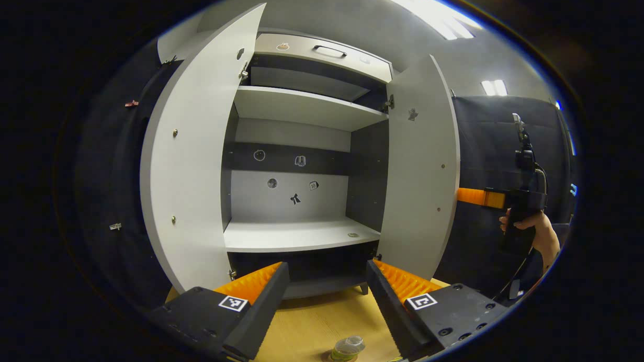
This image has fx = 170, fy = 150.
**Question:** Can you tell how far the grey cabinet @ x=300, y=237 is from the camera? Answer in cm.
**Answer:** 46 centimeters

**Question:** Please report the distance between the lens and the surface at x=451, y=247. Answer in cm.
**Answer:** 77 centimeters

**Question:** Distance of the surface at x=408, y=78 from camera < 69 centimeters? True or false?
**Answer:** true

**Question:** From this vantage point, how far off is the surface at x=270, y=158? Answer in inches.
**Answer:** 24 inches

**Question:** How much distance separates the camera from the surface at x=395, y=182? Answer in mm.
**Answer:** 463 millimeters

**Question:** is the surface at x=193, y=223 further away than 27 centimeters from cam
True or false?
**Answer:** false

